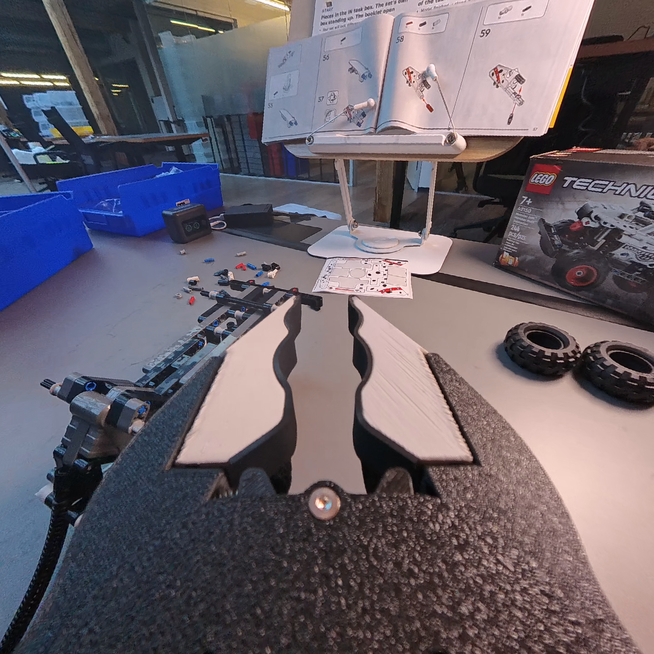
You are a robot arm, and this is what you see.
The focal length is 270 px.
camera range to the surface at x=198, y=583:
4 centimetres.
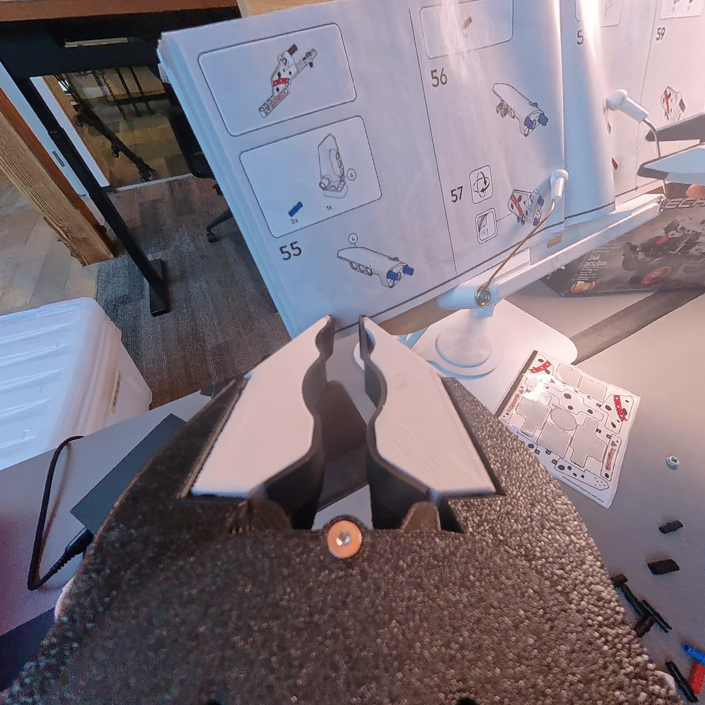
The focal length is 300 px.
camera range to the surface at x=46, y=111:
109 centimetres.
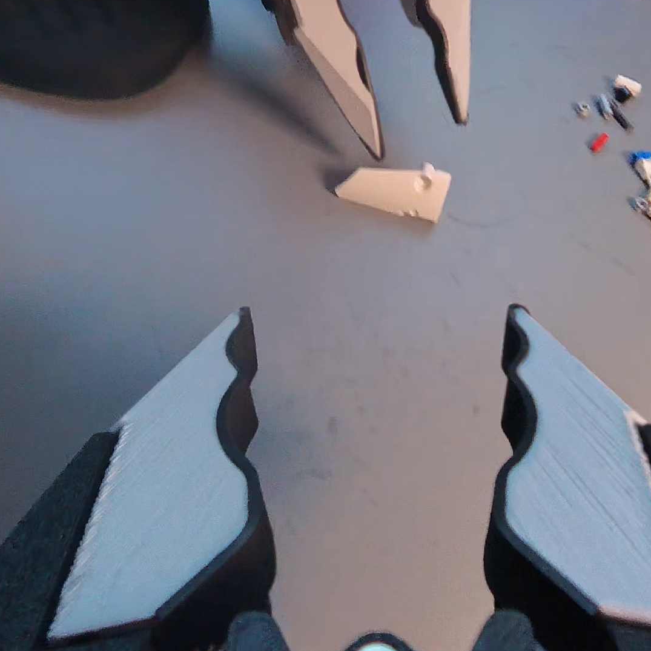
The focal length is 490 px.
camera range to the surface at x=557, y=292:
24 centimetres.
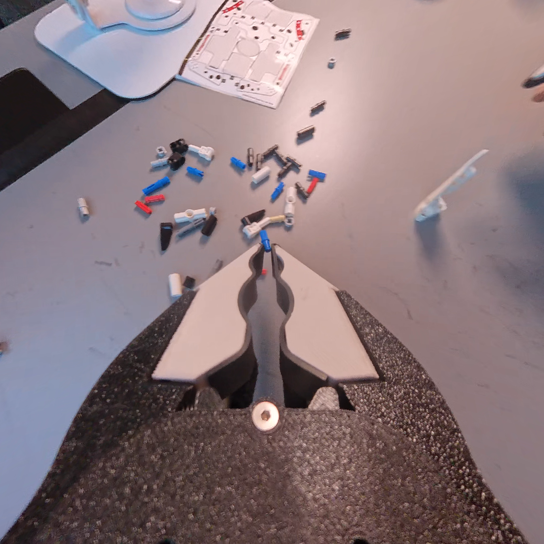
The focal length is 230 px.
camera range to the surface at x=306, y=109:
22 centimetres.
